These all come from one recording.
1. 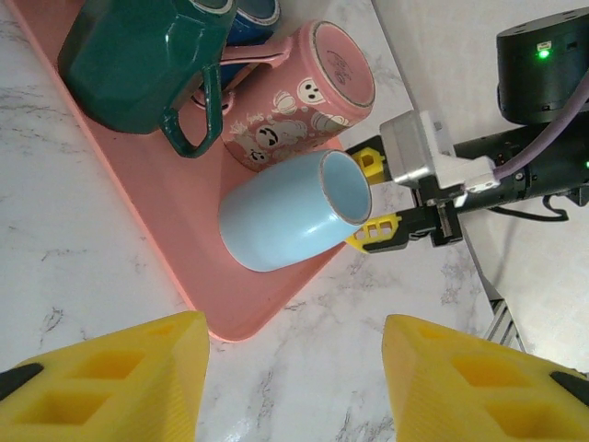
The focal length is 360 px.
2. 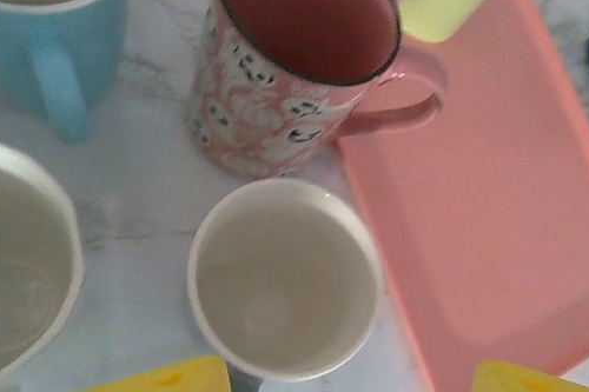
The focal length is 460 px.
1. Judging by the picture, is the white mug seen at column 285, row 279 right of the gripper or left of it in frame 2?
left
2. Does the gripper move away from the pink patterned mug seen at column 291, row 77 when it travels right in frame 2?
yes
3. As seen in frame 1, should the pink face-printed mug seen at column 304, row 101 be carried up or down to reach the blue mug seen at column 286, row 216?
down
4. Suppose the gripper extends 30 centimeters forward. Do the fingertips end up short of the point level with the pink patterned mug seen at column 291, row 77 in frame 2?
no
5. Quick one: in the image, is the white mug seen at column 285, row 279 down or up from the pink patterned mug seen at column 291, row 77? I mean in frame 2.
down
